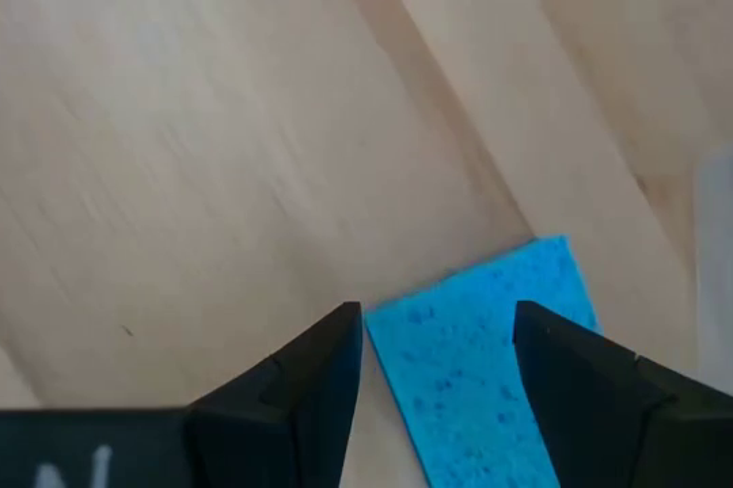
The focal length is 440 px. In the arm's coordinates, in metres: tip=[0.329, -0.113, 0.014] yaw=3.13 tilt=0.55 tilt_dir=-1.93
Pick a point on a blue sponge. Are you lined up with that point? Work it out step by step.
Blue sponge: at (441, 331)
Where the gripper would land: (432, 324)
Offset right in the picture ≈ 0.002 m
Offset up in the picture ≈ -0.002 m
Picture right, in the arm's axes = (cos(yaw), sin(yaw)) = (cos(3.13), sin(3.13)) = (-1.000, 0.012)
Picture up, in the arm's axes = (-sin(yaw), cos(yaw)) = (-0.012, -1.000)
Move = offset right * picture right + offset up * picture up = 0.002 * (-1.000, 0.012) + (-0.002) * (-0.012, -1.000) = (-0.002, 0.002) m
Goal = tip + move = (0.329, -0.113) + (-0.002, 0.002) = (0.327, -0.111) m
Length of the move = sqrt((-0.002)^2 + 0.002^2) = 0.003 m
Lined up (within 0.02 m)? 0.003 < 0.02, so yes
